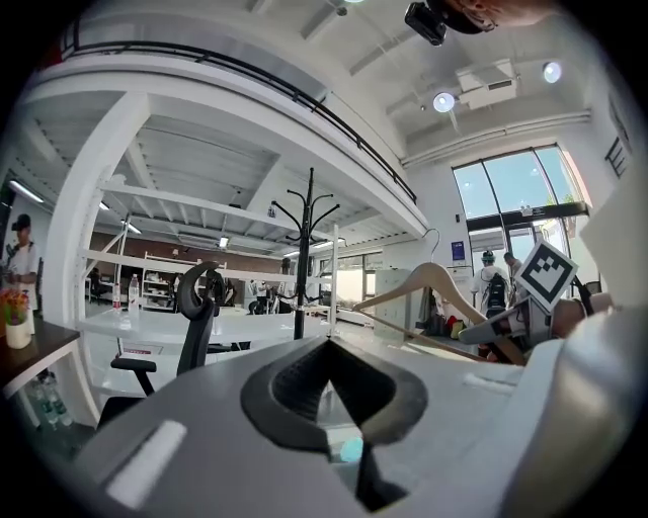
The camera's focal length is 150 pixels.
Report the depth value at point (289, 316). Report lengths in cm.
Looks like 162.0 cm.
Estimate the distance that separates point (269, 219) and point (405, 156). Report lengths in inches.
Just about 182.8 in.
